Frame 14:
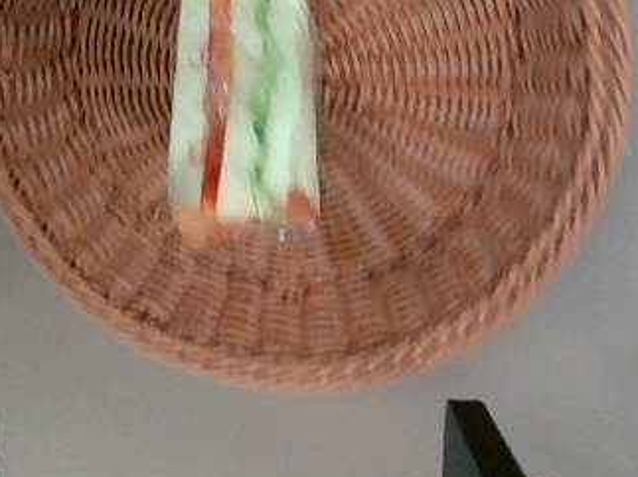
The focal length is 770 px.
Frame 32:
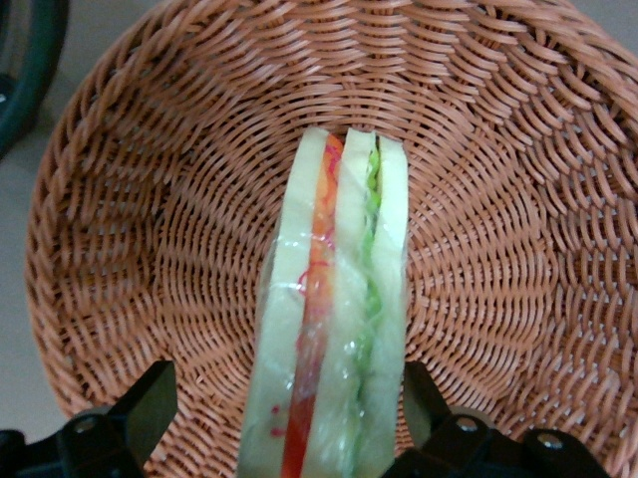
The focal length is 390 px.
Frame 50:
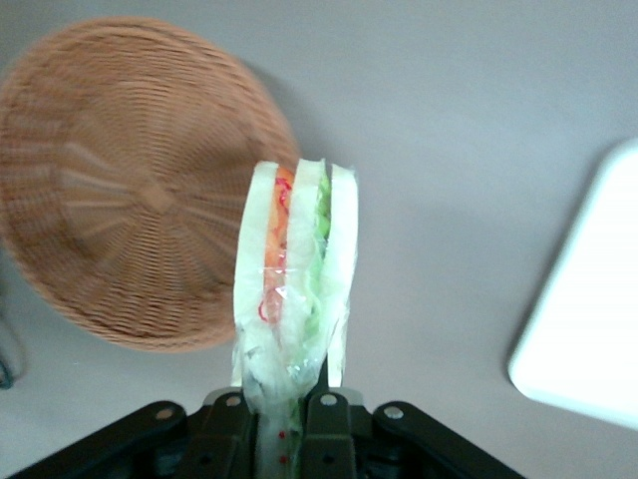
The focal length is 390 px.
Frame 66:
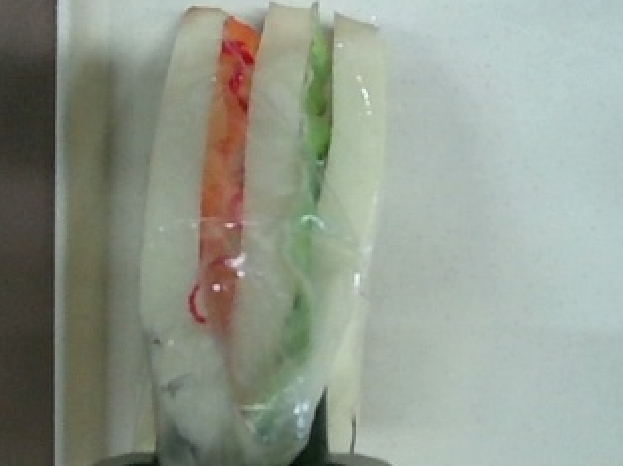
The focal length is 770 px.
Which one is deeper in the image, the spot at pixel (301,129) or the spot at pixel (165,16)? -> the spot at pixel (165,16)
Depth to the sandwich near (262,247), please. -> ~13.6 centimeters
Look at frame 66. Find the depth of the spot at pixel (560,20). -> ~20.0 centimeters
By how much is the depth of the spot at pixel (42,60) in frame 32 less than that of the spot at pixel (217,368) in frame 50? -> 23.2 centimeters
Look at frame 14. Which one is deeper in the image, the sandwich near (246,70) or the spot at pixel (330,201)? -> the spot at pixel (330,201)
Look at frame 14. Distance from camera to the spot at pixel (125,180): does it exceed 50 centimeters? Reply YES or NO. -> NO
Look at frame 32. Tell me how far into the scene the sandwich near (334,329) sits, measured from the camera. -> ~13.0 centimeters
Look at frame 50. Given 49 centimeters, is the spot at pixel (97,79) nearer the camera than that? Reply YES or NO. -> YES
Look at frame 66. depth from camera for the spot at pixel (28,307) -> ~21.5 centimeters
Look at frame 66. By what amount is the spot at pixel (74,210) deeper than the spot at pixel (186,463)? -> ~7.9 centimeters
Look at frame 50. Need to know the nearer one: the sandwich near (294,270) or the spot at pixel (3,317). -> the sandwich near (294,270)
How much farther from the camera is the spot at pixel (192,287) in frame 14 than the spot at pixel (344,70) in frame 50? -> 5.4 centimeters
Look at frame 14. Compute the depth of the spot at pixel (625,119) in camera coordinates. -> ~31.4 centimeters
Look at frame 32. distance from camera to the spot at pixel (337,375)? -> ~12.3 centimeters
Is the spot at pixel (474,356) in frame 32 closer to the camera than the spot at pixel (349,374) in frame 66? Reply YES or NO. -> NO
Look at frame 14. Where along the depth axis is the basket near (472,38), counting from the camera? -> ~34.9 centimeters
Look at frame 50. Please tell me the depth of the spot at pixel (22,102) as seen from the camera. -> ~33.9 centimeters
